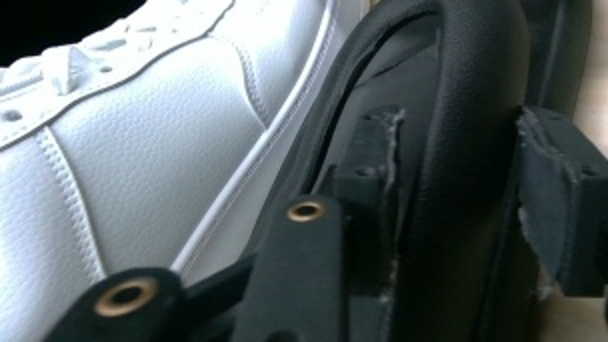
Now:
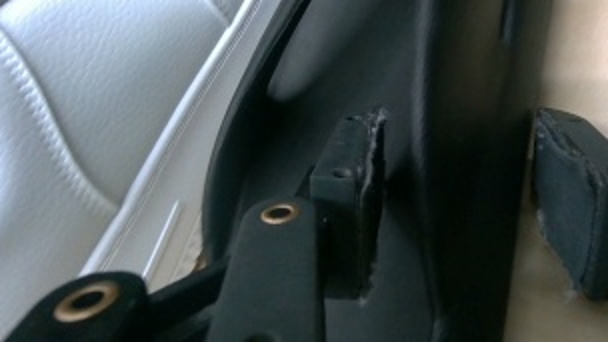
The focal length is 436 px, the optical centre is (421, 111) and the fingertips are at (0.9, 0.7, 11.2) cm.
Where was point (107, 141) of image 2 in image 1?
[137, 250]
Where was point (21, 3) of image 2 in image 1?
[79, 112]
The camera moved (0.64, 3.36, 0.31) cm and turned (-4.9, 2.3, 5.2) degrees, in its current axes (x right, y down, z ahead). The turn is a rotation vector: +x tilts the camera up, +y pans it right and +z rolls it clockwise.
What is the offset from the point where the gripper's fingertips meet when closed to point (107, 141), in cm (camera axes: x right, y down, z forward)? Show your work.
In image 1: (137, 250)
Lens distortion: small
Corrected for the turn = (137, 250) rotated by (4.9, -2.3, -5.2) degrees = (132, 239)
Disparity in y = 239 − 141 = 98 px
Pixels from centre = 239 − 111 = 128 px
Depth = (focal length × move down − pixels from centre × move ahead) / disparity = (436 × 3.36 − 128 × 0.31) / 98 = (1464.96 − 39.68) / 98 = 1425.28 / 98 = 14.5 cm
Right of the camera ≈ -10.6 cm
Down from the camera ≈ 1.0 cm
Offset = (right, down, depth) − fingertips = (-10.6, 1.0, 14.5) − (0.9, 0.7, 11.2) = (-11.5, 0.3, 3.3) cm
If I closed now, would that point be between the fingertips? no
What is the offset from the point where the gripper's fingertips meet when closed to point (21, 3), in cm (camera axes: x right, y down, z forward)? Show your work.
In image 1: (79, 112)
Lens distortion: small
Corrected for the turn = (79, 112) rotated by (4.9, -2.3, -5.2) degrees = (50, 107)
Disparity in y = 107 − 3 = 104 px
Pixels from centre = 107 − 111 = -4 px
Depth = (focal length × move down − pixels from centre × move ahead) / disparity = (436 × 3.36 − (-4) × 0.31) / 104 = (1464.96 − (-1.24)) / 104 = 1466.2 / 104 = 14.1 cm
Right of the camera ≈ -13.1 cm
Down from the camera ≈ -3.5 cm
Offset = (right, down, depth) − fingertips = (-13.1, -3.5, 14.1) − (0.9, 0.7, 11.2) = (-14.0, -4.2, 2.9) cm
If I closed now, would that point be between the fingertips? no
